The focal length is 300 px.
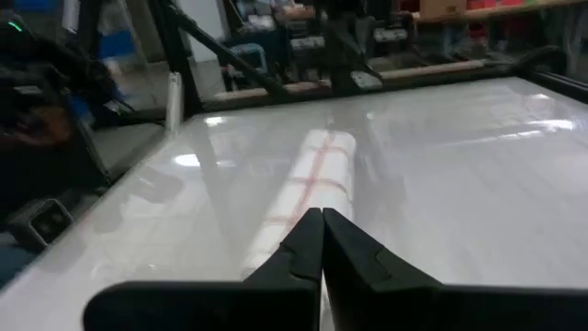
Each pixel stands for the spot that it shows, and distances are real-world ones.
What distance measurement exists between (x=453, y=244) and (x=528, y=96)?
16.59 inches

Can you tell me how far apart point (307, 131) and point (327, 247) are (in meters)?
0.46

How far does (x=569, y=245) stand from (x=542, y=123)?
25.7cm

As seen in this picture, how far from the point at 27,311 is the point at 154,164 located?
0.911 ft

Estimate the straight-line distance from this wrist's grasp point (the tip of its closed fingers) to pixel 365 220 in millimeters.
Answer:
211

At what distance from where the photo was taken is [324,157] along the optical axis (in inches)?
13.22

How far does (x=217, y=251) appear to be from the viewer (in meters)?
0.30

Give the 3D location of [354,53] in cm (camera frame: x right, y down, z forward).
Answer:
(8.0, -15.2, 39.9)

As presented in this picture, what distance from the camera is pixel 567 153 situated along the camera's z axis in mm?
356

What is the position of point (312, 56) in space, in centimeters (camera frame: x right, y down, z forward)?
(2.8, -16.8, 45.4)

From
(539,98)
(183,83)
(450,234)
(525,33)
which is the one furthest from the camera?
(525,33)

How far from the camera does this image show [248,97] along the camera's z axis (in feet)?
2.42

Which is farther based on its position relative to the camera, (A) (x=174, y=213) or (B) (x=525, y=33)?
(B) (x=525, y=33)

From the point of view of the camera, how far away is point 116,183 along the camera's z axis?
47.6 cm

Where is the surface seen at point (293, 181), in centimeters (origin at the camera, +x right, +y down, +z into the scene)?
(-0.1, 1.5, 31.2)

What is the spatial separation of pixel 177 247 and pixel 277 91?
46.3cm

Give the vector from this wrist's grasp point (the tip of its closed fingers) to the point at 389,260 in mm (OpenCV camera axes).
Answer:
(11, 2, -43)

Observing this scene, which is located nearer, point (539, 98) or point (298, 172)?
point (298, 172)

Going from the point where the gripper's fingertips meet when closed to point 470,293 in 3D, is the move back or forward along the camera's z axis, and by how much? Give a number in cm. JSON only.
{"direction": "back", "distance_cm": 7.4}

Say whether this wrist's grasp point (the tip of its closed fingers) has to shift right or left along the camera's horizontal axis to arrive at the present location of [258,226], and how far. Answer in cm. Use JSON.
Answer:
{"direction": "left", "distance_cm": 5.0}

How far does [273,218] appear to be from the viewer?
265 mm

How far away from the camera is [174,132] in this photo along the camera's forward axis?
63.1 cm

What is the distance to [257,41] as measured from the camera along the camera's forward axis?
2.49 m

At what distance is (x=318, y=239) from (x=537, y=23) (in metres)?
4.50

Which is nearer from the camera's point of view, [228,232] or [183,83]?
[228,232]

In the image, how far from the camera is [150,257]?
1.009ft

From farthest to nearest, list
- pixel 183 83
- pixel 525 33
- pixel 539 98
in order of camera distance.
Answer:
1. pixel 525 33
2. pixel 183 83
3. pixel 539 98
